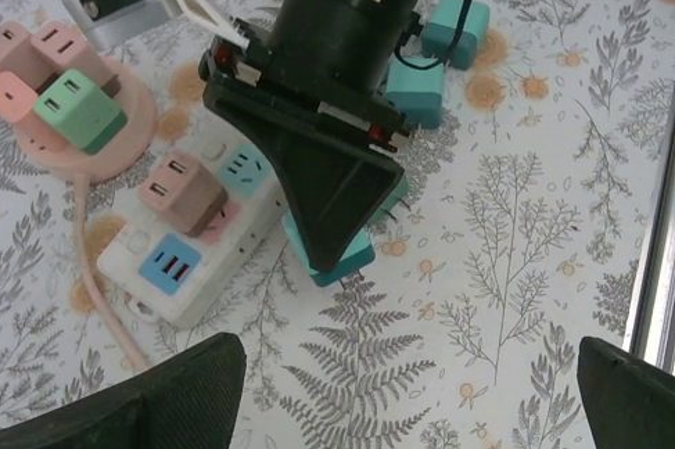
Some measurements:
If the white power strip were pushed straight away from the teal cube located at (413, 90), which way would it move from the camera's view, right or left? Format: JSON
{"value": "left"}
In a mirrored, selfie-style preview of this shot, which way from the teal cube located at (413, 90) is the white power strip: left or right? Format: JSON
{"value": "right"}
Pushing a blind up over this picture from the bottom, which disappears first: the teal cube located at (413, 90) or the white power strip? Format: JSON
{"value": "the white power strip"}
